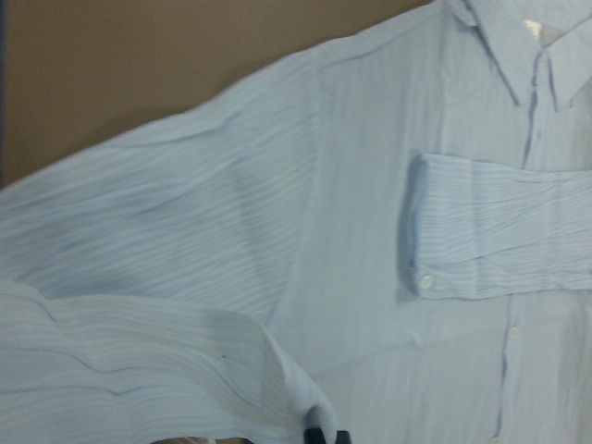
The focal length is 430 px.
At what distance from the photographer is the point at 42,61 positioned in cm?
22.6

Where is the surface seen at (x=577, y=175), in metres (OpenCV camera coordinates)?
(0.297, -0.052, 0.453)

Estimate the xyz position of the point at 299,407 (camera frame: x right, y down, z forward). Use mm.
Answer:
(1, 79, 185)

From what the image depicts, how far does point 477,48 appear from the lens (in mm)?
373

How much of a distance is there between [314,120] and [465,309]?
221mm

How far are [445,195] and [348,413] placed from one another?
195 mm

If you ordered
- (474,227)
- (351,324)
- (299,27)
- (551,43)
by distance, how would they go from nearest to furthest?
1. (299,27)
2. (351,324)
3. (474,227)
4. (551,43)

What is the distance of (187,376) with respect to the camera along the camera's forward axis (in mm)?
222

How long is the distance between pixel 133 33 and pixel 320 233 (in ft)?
0.567

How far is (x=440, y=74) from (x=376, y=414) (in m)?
0.283

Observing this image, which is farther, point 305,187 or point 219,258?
point 305,187

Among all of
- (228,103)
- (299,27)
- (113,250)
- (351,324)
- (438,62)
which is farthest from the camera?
(438,62)

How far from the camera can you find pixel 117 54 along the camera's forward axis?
242mm

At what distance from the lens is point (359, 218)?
1.072 ft

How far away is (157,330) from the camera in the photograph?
0.757 ft

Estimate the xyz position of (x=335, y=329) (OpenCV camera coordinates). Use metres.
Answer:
(0.029, 0.079, 0.323)

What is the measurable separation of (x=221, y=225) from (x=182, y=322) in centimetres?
7.0

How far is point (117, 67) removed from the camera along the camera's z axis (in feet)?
0.797

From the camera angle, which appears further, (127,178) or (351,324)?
(351,324)

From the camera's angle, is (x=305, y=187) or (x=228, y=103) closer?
(x=228, y=103)

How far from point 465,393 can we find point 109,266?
33.1 centimetres

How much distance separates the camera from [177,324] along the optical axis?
232mm

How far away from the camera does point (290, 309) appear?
30.4cm
